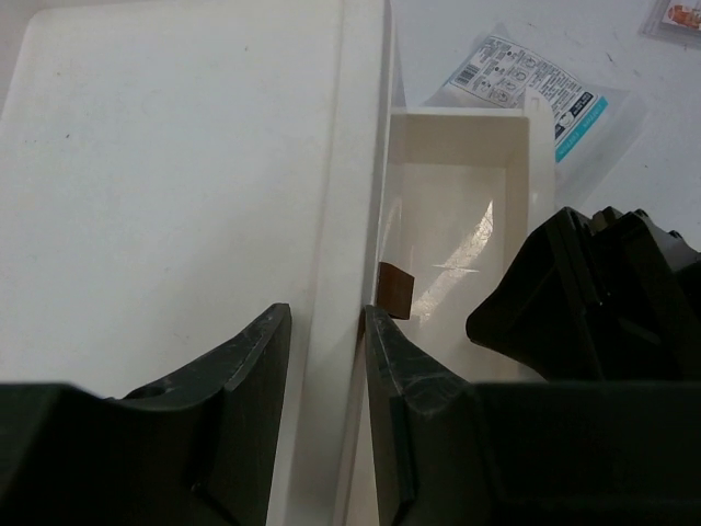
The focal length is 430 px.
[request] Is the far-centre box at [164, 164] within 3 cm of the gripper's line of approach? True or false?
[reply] False
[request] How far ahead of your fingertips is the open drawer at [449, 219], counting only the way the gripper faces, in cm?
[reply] 14.5
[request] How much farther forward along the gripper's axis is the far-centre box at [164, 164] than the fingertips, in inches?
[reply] 2.6
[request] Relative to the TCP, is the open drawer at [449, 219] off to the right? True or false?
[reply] True
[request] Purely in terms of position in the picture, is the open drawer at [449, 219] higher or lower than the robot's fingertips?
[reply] Higher
